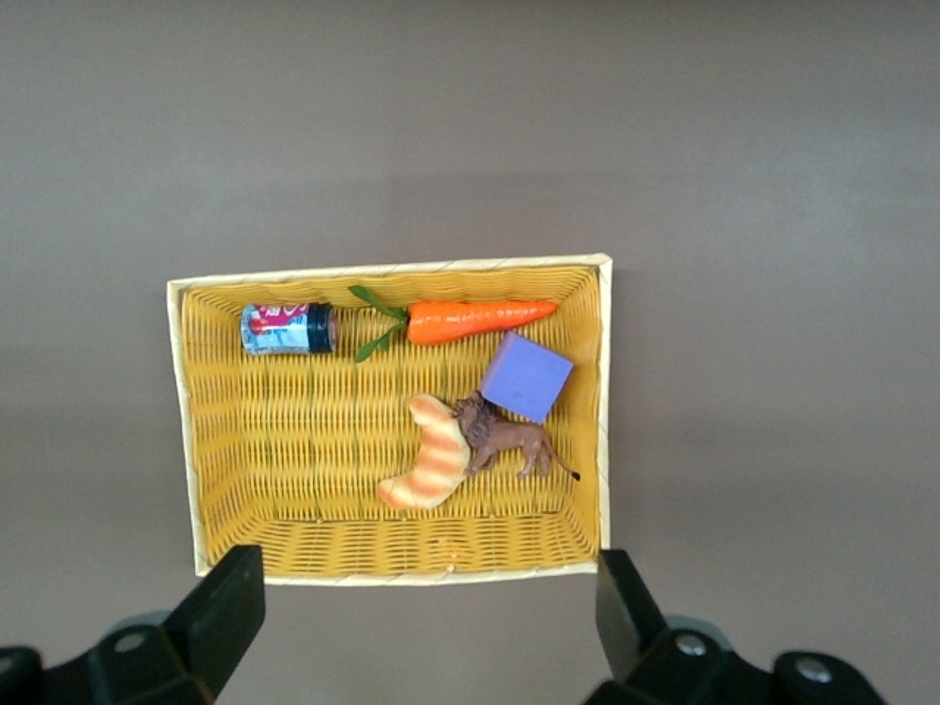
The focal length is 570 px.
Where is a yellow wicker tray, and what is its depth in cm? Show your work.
Pixel: (291, 436)
Edge pixels: (184, 438), (607, 413)
Span in the image = √((607 − 184)² + (438 − 413)²) = 424 px
Physical span ≈ 38.4 cm
Distance = focal length × physical span ÷ span in the image = 570 × 38.4 ÷ 424 = 51.6 cm
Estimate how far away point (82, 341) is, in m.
0.567
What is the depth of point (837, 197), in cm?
54.6
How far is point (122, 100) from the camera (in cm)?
54.2
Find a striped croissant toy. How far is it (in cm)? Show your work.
Pixel: (442, 461)
Edge pixels: (411, 507), (449, 407)
Span in the image = √((449 − 411)² + (507 − 407)²) = 107 px
Physical span ≈ 10.4 cm
Distance = focal length × physical span ÷ span in the image = 570 × 10.4 ÷ 107 = 55.4 cm
